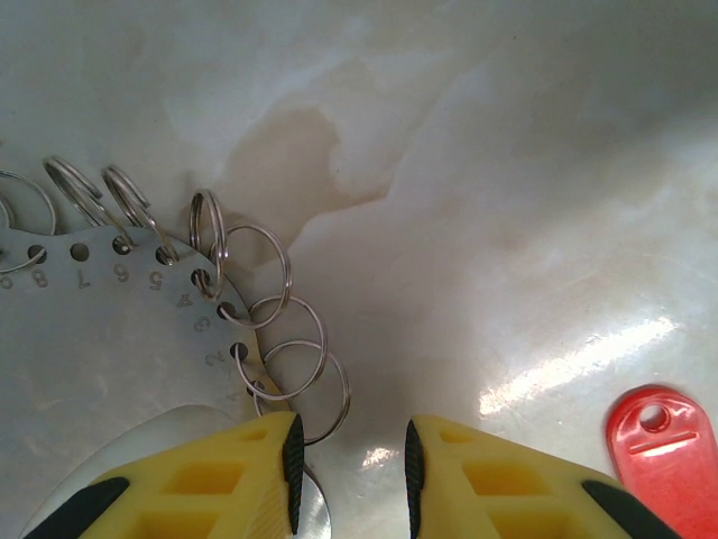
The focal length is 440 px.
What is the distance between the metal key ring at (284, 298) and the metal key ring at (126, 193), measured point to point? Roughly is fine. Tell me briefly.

Somewhere around 4 centimetres.

